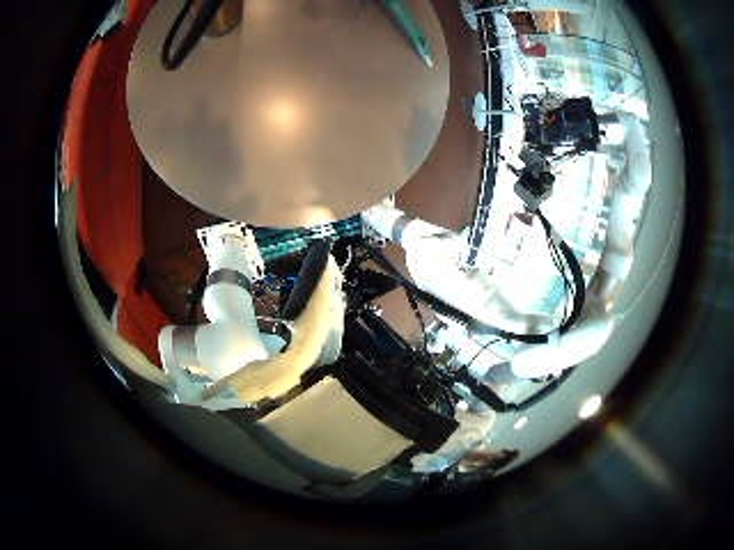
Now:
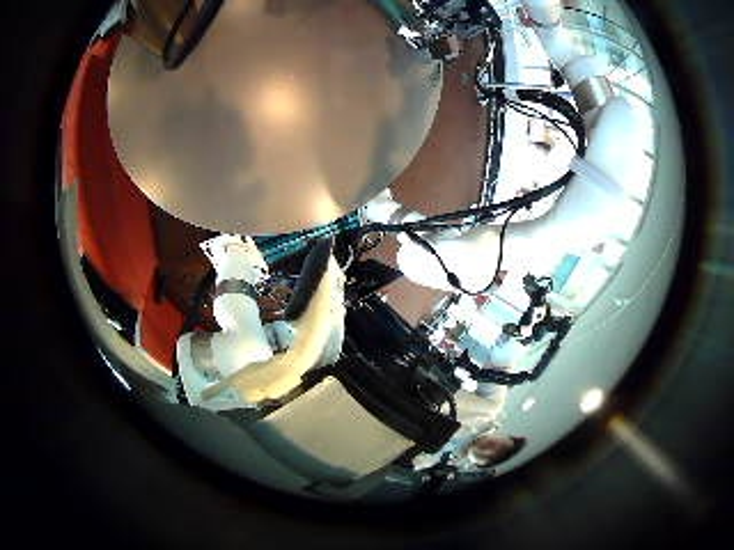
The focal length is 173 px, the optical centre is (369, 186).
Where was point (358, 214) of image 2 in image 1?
[361, 219]
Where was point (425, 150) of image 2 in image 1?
[422, 171]
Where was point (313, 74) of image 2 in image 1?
[335, 80]
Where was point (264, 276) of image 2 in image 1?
[259, 276]
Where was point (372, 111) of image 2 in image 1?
[383, 121]
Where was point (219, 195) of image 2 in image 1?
[229, 180]
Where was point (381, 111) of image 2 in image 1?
[391, 122]
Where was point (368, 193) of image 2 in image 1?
[373, 198]
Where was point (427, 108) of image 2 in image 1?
[431, 125]
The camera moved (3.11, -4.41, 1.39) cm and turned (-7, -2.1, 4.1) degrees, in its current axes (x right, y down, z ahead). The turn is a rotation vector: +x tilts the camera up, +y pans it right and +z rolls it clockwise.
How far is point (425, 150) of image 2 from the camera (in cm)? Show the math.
Same point in image 1: (422, 171)
Lens distortion: small
Without the rotation = (422, 171) rotated by (7, 2.1, -4.1) degrees = (428, 145)
Parallax in y = 145 - 150 = -5 px, too small to triangulate
Estimated depth ≈ 168.0 cm
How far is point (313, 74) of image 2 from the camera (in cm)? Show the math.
Same point in image 1: (335, 80)
Lens distortion: too large to triangulate
Estimated depth ≈ 29.5 cm
